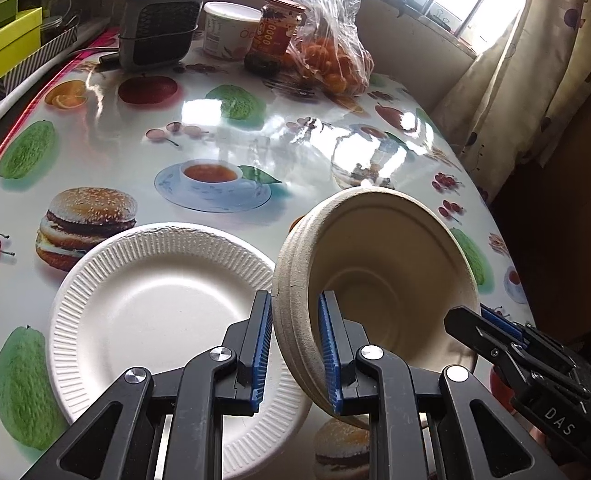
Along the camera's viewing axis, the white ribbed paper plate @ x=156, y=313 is 16 centimetres out.
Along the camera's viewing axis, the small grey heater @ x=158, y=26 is 26 centimetres out.
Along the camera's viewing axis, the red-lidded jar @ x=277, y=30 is 34 centimetres out.
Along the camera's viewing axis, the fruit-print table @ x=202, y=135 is 28 centimetres out.
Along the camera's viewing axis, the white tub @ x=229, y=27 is 35 centimetres out.
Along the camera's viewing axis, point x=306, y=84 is 44 centimetres out.
